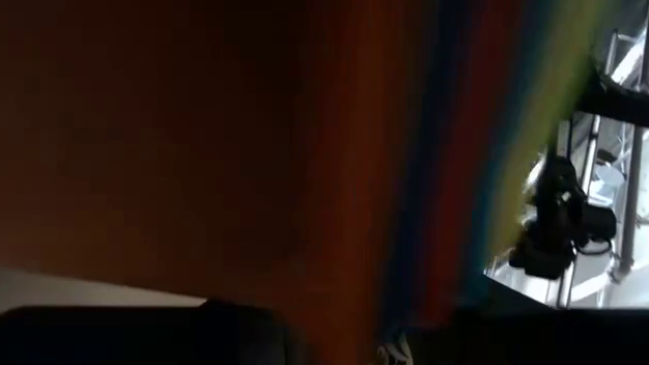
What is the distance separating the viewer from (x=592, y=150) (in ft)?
14.197

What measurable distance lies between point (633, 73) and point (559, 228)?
4992mm

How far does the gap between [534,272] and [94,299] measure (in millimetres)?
763

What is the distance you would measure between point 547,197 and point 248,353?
0.807 meters

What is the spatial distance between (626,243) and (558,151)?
363.9cm

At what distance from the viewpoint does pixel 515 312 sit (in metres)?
0.051

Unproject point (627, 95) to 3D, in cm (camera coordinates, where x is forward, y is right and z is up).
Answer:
(49.2, 44.9, 12.8)

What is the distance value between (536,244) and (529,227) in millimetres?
39

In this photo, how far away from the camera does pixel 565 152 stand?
2.406 ft

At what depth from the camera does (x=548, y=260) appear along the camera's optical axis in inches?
25.85

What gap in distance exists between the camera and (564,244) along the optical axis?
655mm

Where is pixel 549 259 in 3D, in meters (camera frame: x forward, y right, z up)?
(0.656, 0.446, -0.153)

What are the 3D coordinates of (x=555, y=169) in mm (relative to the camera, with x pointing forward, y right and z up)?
(709, 491, 28)

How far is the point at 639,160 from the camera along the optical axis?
358.3 cm

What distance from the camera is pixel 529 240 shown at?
0.683 metres

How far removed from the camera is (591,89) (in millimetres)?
507

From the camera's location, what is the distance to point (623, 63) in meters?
4.244

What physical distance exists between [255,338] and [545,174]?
2.695 feet
